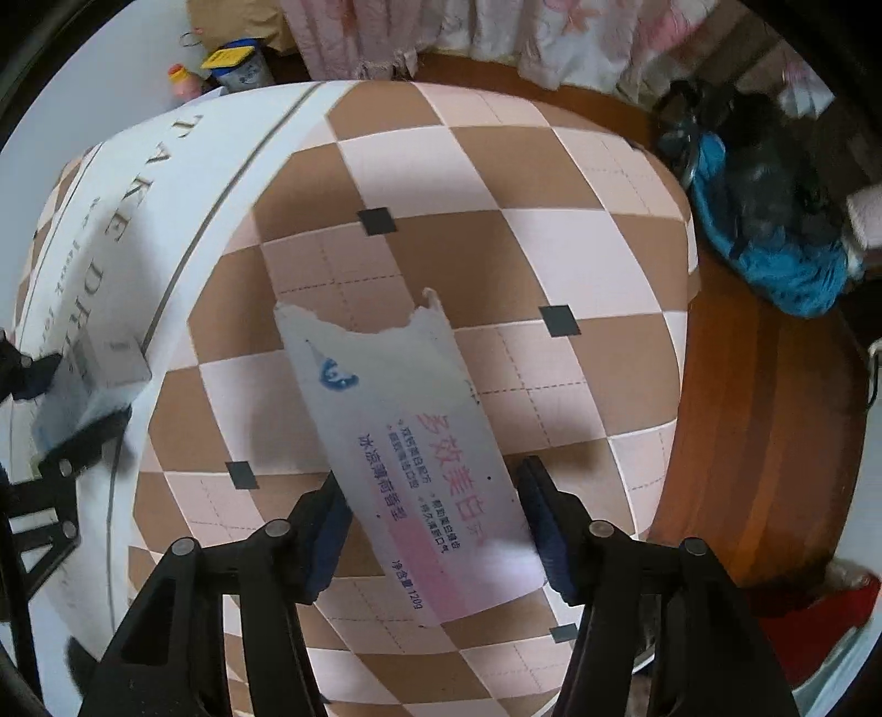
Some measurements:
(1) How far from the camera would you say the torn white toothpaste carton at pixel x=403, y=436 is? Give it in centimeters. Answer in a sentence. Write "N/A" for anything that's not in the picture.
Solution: The camera sees the torn white toothpaste carton at pixel x=403, y=436 at a depth of 9.5 cm.
